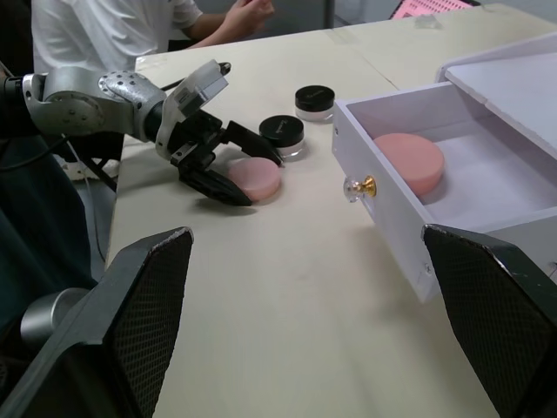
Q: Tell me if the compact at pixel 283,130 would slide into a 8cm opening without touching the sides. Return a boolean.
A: true
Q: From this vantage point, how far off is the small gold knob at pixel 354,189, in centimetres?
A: approx. 21.2cm
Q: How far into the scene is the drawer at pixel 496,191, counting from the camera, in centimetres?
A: approx. 22.6cm
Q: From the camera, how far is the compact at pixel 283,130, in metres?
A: approx. 0.389m
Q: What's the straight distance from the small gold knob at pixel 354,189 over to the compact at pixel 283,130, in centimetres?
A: approx. 19.7cm
